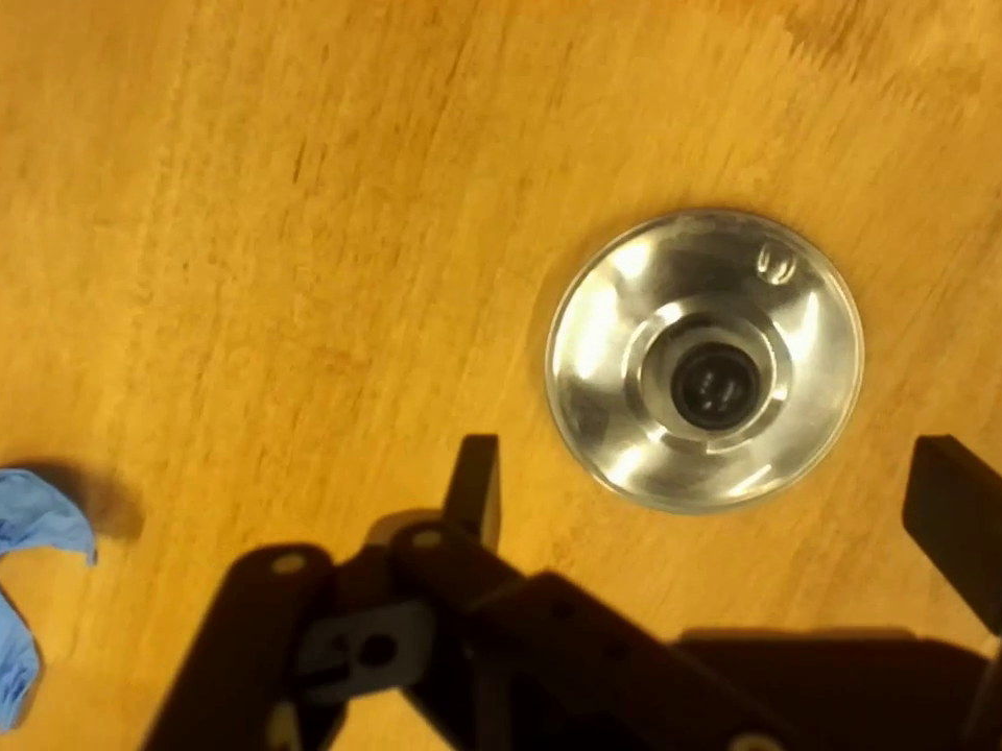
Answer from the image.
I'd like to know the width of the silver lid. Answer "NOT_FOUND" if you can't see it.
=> 9.4 cm
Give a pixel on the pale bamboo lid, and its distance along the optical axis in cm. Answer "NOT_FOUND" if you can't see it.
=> NOT_FOUND
